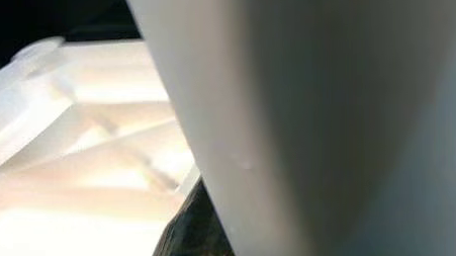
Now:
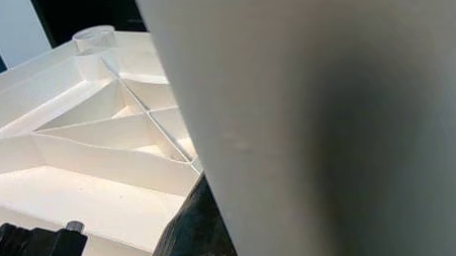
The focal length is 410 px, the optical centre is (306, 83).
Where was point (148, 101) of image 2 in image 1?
[112, 120]
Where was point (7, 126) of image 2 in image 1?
out of view
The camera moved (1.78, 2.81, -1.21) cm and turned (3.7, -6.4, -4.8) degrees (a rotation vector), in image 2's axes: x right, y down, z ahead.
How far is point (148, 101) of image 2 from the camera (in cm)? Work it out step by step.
Match in image 1: (112, 120)
Lens distortion: small
Without the rotation = (112, 120) rotated by (-3.7, 6.4, 4.8) degrees = (161, 131)
Shift in y = 131 - 101 = 30 px
Pixels from centre = 131 - 83 = 48 px
Depth = (focal length * move down - pixels from centre * move ahead) / shift = (410 * 2.81 - 48 * (-1.21)) / 30 = (1152.1 - (-58.08)) / 30 = 1210.18 / 30 = 40.3 cm
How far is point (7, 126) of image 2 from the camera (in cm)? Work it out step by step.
Match in image 1: out of view, so can't triangulate
Estimated depth: about 36.5 cm
